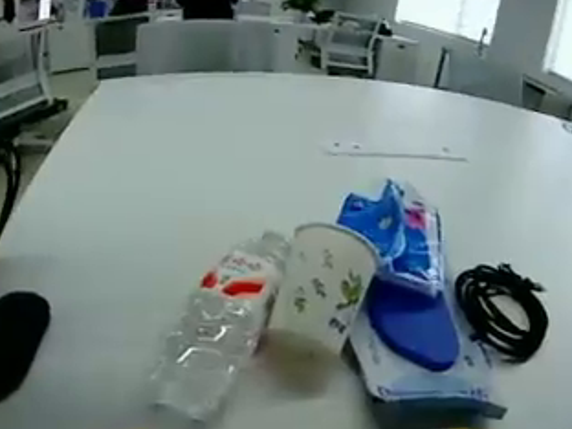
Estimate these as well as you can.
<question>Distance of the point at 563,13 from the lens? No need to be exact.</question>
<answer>85 in</answer>
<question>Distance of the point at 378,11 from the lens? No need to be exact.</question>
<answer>184 in</answer>
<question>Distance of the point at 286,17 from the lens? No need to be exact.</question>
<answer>140 in</answer>
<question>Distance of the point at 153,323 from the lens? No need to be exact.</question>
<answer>11 in</answer>
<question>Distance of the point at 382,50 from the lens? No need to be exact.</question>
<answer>131 in</answer>
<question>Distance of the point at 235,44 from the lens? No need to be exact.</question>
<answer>44 in</answer>
